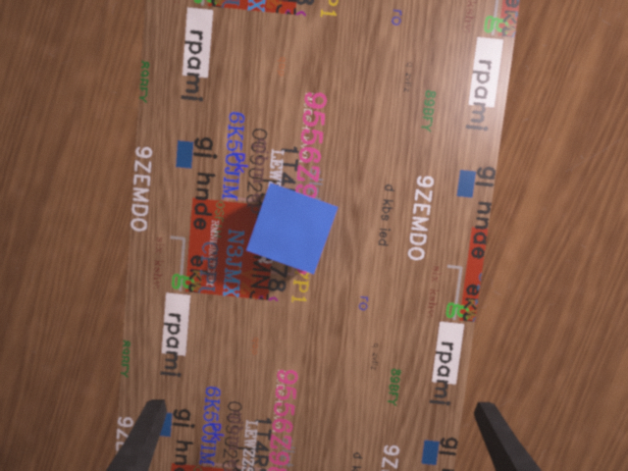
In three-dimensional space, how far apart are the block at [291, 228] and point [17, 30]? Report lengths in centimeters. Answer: Roughly 24.2 cm.
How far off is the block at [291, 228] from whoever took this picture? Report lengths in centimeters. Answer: The block at [291, 228] sits about 22.4 cm away.
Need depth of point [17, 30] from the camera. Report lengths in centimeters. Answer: About 26.0 cm.
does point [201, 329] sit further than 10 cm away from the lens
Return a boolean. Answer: true
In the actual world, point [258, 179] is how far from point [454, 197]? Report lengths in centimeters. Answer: Approximately 14.1 cm.
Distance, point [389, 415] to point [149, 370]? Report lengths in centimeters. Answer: About 18.2 cm apart.
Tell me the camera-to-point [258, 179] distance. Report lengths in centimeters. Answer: That's 26.5 cm.
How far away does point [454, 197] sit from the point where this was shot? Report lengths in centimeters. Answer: I'd say 26.5 cm.
